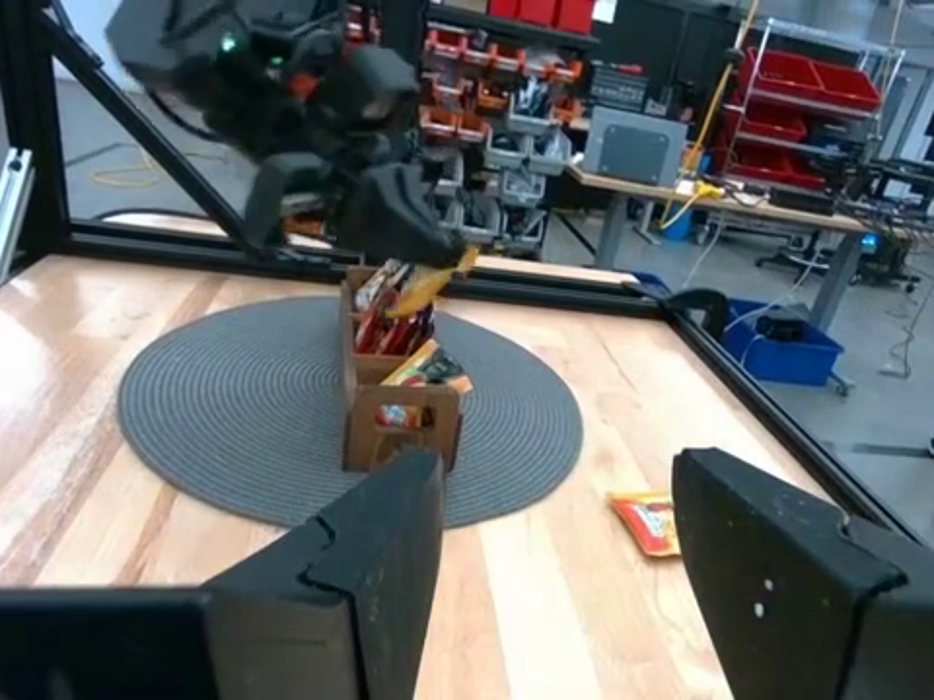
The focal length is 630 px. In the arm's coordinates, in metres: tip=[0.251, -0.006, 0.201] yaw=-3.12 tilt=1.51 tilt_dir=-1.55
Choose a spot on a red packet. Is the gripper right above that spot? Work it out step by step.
Red packet: pixel (643, 508)
Where the gripper would land: below the picture
Error right in the picture ≈ 0.125 m
Error up in the picture ≈ 0.270 m
Picture right, in the arm's axes = (cos(yaw), sin(yaw)) = (cos(-3.12), sin(-3.12)) = (-1.000, -0.022)
Picture up, in the arm's axes = (-sin(yaw), cos(yaw)) = (0.022, -1.000)
Move = error right × picture right + error up × picture up = 0.125 × (-1.000, -0.022) + 0.270 × (0.022, -1.000) = (-0.119, -0.273) m
Target = tip + move = (0.251, -0.006) + (-0.119, -0.273) = (0.132, -0.279) m
Length of the move = √((-0.119)² + (-0.273)²) = 0.298 m
Lined up (within 0.02 m)? 0.298 ≥ 0.02, so no
